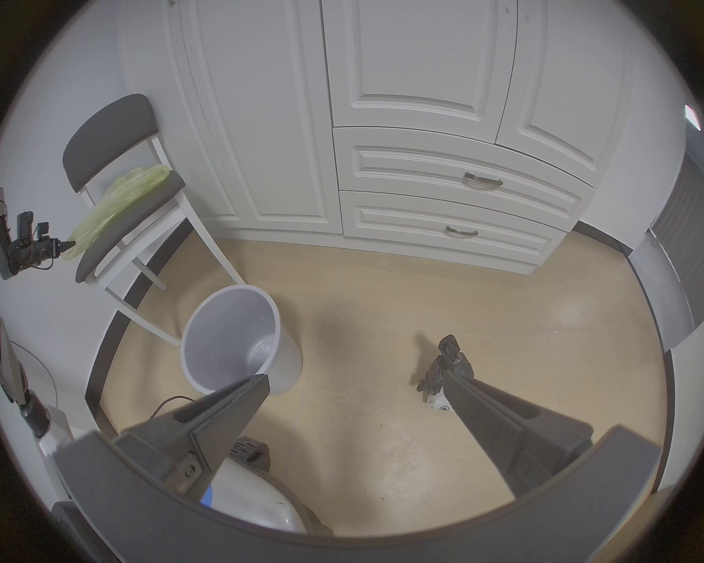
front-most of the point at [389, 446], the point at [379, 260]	the point at [389, 446]
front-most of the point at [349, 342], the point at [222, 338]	the point at [222, 338]
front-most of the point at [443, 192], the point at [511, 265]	the point at [443, 192]
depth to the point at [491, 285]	620 millimetres
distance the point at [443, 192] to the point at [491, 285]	412 millimetres
